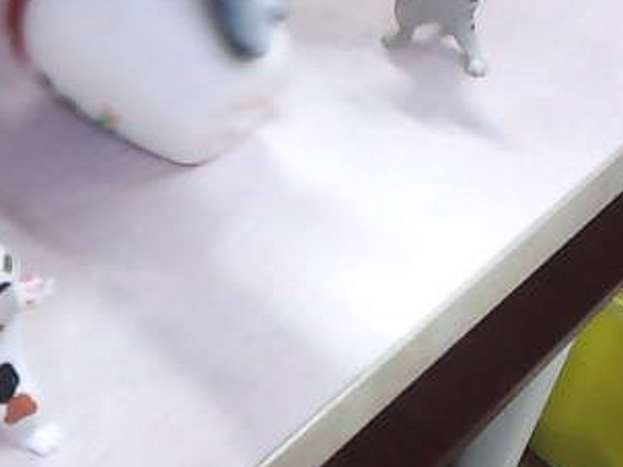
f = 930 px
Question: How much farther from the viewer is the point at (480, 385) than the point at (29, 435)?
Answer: Approximately 6.0 centimetres.

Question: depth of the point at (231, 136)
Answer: It's 26.1 centimetres away.

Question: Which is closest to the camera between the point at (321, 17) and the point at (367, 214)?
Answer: Going with the point at (367, 214).

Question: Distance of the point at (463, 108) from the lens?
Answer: About 28.8 centimetres.

